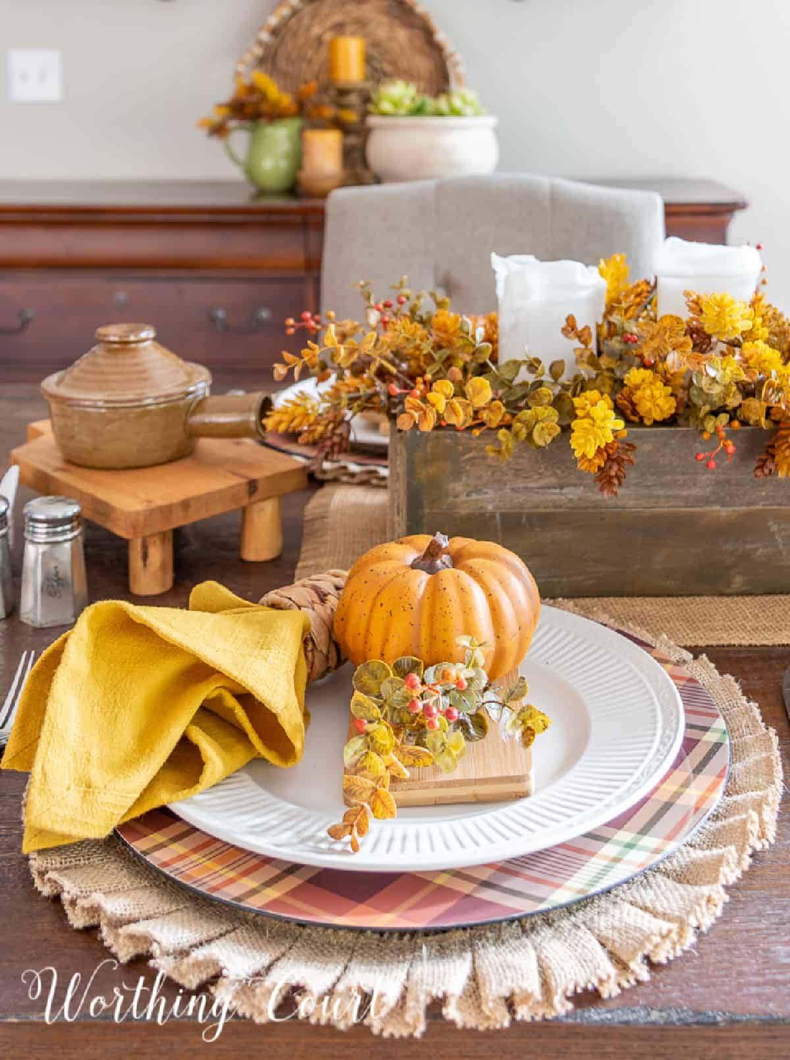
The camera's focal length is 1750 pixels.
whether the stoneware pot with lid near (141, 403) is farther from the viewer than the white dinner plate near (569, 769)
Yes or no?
yes

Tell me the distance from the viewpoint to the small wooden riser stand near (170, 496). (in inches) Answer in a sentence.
Seen from the camera, the small wooden riser stand near (170, 496) lies at a depth of 50.4 in.

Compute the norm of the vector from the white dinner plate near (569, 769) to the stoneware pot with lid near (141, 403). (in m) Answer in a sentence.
The distance of the white dinner plate near (569, 769) from the stoneware pot with lid near (141, 403) is about 0.506 m.

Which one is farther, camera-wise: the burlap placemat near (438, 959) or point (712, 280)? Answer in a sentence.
As for the burlap placemat near (438, 959) and point (712, 280), the farther away is point (712, 280).

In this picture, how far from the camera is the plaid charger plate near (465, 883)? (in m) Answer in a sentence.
Relative to the camera, the plaid charger plate near (465, 883) sits at a depth of 0.879 m.

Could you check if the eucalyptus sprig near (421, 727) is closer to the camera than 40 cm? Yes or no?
no

